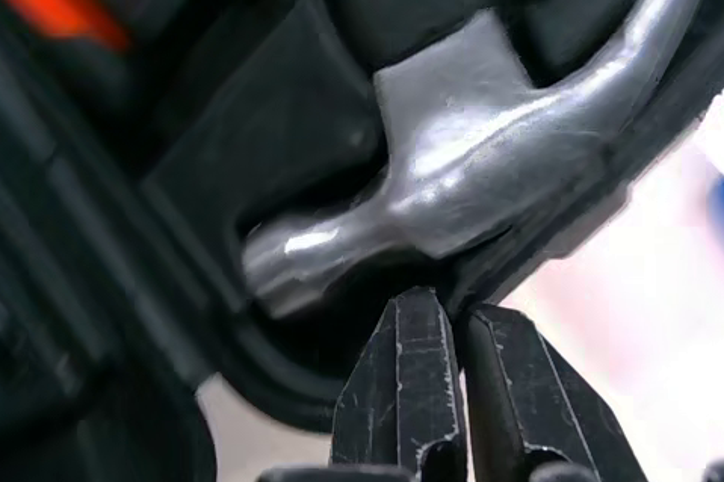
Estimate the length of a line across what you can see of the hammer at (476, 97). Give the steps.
Actual size ~ 3.5 cm
Opposite edges: (443, 40), (537, 200)
Size in pixels = sqrt((537 - 443)**2 + (200 - 40)**2) = 186 px
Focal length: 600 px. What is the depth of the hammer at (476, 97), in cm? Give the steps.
Depth = focal length * actual size / size in pixels = 600 * 3.5 / 186 = 11.3 cm
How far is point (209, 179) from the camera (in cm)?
12.9
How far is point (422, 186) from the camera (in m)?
0.106
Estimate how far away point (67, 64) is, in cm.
12.7
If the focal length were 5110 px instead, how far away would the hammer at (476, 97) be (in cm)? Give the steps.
Depth = focal length * actual size / size in pixels = 5110 * 3.5 / 186 = 96.2 cm
